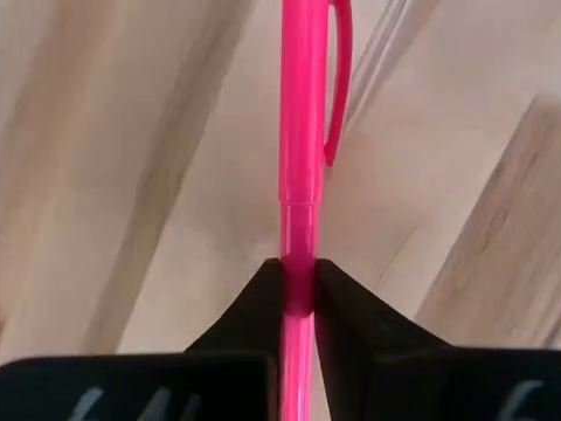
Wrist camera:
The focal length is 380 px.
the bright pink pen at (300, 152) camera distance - 0.094 m
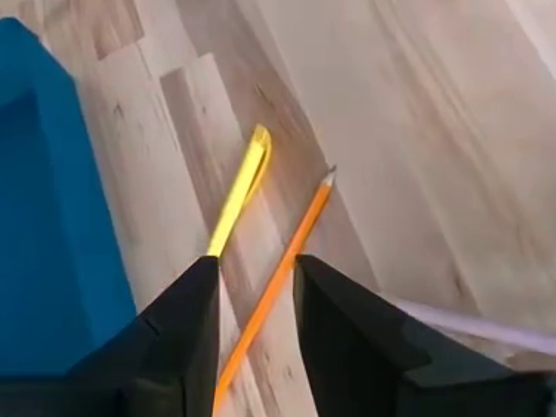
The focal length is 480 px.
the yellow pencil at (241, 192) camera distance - 0.313 m
